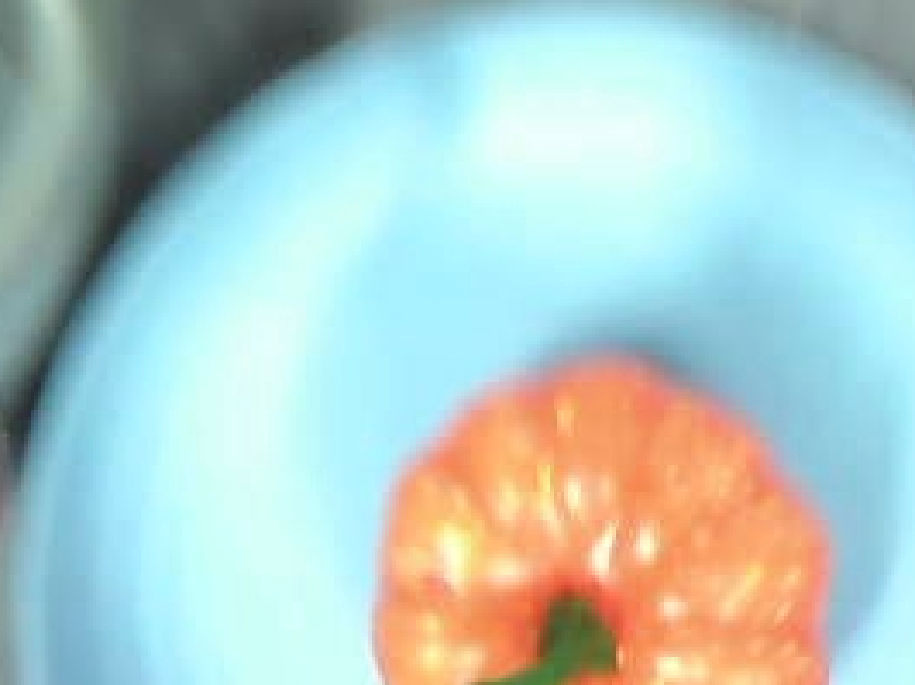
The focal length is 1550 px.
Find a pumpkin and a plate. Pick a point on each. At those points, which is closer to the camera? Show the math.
Pumpkin: at (603, 593), depth ≈ 24.2 cm
Plate: at (256, 345), depth ≈ 30.8 cm
Compare the depths: 24.2 < 30.8
Answer: pumpkin
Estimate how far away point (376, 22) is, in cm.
33.2
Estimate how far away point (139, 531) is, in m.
0.297
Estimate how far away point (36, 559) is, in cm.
28.2
